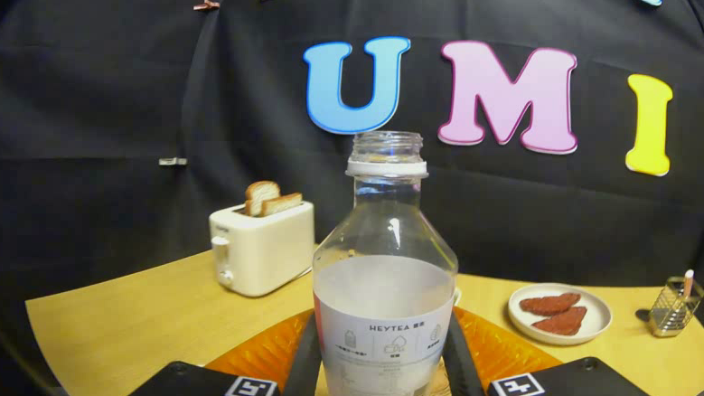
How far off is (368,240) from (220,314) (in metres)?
0.456

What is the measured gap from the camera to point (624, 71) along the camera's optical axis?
1.390 feet

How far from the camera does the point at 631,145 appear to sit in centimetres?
45.5

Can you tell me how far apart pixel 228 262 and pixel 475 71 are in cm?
71.2

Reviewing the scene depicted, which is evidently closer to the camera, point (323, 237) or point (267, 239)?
point (267, 239)

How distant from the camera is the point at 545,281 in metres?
0.597

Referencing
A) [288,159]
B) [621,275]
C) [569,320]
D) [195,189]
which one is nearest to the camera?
[569,320]

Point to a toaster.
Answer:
(261, 249)

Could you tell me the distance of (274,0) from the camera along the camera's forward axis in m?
0.834

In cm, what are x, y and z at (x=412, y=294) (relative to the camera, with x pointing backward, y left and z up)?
(-9.6, -2.0, -3.9)

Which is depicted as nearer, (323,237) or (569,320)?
(569,320)

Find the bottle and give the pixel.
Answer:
[384, 304]

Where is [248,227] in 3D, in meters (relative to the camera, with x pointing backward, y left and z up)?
(-0.477, 0.174, -0.057)

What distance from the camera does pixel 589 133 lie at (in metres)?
0.505

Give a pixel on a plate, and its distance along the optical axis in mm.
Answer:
(559, 315), 362 mm

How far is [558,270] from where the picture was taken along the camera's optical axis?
579mm

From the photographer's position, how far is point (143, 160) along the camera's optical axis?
37.17 inches

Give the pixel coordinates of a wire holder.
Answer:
(675, 306)

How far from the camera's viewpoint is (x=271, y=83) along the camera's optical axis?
0.878 m

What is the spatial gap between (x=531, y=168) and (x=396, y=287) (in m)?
0.634

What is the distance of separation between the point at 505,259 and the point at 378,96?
0.574 m
